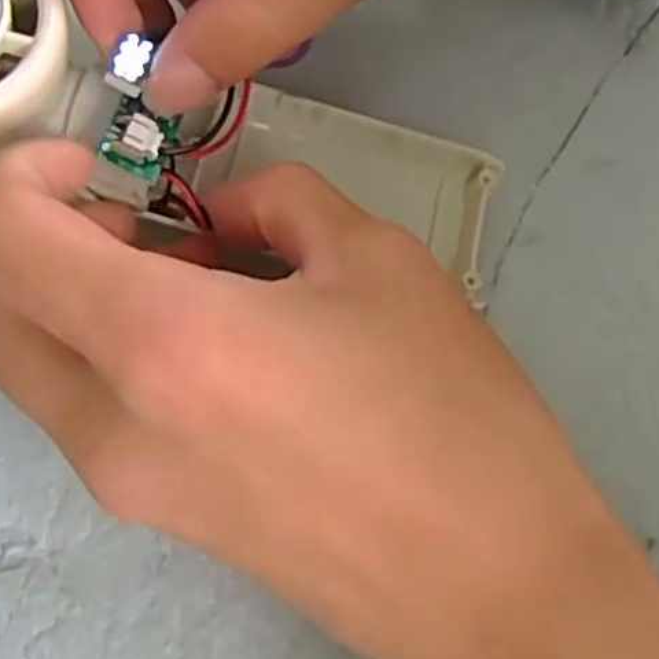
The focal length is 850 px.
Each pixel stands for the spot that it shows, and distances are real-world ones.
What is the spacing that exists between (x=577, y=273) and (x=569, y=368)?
0.03 metres

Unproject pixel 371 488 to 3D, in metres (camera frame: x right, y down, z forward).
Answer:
(0.006, 0.025, 0.141)

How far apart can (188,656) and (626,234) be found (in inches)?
5.94

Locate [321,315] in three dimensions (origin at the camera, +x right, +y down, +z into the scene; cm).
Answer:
(-0.1, -0.3, 14.5)

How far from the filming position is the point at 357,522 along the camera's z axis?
5.61 inches

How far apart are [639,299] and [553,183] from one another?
38 mm

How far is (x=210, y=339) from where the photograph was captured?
0.13 m

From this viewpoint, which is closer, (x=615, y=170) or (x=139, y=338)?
(x=139, y=338)

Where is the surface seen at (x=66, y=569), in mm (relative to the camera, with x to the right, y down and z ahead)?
(-59, 53, 194)

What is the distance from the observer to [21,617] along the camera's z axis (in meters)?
0.19

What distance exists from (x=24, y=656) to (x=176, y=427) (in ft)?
0.27

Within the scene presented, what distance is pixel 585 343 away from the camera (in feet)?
0.74

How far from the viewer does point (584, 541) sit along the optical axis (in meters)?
0.15

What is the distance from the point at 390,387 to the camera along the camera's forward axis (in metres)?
0.14

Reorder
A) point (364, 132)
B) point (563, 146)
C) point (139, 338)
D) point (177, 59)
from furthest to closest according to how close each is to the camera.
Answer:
point (563, 146), point (364, 132), point (177, 59), point (139, 338)

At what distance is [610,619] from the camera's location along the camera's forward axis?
0.478ft

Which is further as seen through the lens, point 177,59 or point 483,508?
point 177,59

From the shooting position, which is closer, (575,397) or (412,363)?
(412,363)

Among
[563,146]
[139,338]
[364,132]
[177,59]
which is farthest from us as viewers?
[563,146]

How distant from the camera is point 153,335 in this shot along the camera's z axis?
133 mm

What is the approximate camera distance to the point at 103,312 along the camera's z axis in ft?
0.43

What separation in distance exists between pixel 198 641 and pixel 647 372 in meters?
0.13

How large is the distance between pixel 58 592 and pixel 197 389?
8.4 centimetres
